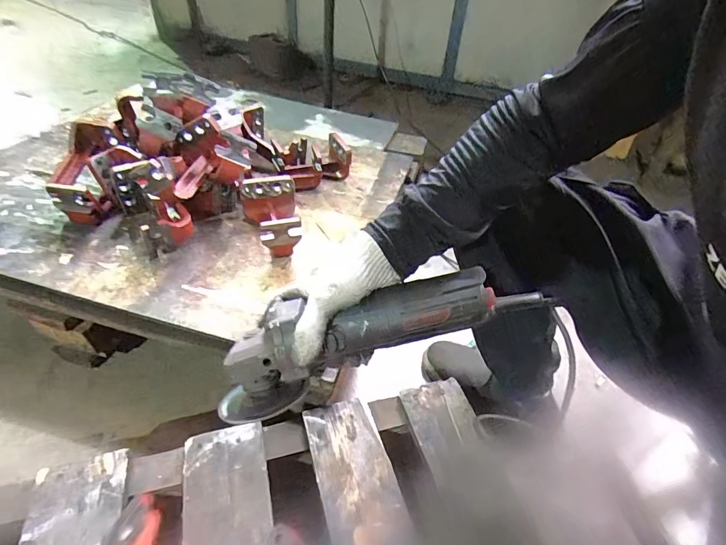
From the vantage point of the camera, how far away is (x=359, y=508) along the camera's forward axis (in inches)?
19.85

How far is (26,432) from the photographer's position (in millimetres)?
664

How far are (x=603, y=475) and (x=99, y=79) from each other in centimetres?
242.8

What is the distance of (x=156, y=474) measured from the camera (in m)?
0.537

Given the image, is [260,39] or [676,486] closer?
[676,486]

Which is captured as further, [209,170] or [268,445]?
[209,170]

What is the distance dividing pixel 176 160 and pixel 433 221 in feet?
1.932

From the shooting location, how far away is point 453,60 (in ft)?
5.765

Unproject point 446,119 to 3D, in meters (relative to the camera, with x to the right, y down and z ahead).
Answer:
(0.370, -0.675, 1.778)

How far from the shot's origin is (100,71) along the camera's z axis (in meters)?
1.974

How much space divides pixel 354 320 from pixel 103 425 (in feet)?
1.836

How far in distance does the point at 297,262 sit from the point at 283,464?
344 mm

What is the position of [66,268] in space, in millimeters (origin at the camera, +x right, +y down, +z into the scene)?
(-500, -7, 708)

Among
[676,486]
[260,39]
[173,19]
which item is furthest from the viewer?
[173,19]

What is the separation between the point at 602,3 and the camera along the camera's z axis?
1.584 metres

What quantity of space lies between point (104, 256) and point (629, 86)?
80.2 cm

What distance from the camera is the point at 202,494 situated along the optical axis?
19.89 inches

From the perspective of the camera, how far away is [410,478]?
586 mm

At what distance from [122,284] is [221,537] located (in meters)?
0.424

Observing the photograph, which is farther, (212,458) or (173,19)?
(173,19)

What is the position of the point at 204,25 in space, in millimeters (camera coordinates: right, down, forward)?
(-780, -1216, 2019)

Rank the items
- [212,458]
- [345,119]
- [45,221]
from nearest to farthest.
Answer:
1. [212,458]
2. [45,221]
3. [345,119]

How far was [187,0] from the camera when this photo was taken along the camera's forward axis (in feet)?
6.128
